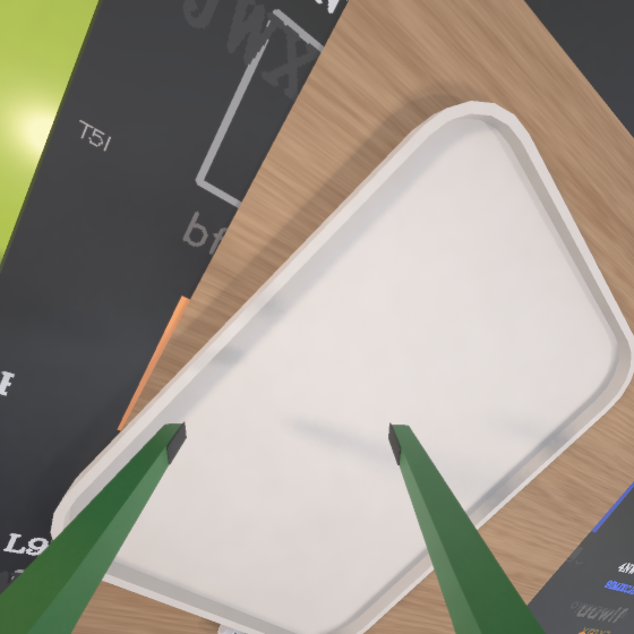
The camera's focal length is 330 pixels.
| range to the tray at pixel 357,350 | 172 millimeters |
| sensor-to-surface at 86,373 distance | 149 millimeters |
| closest to lens, the surface at 92,335 or the surface at 546,481 | the surface at 92,335 |
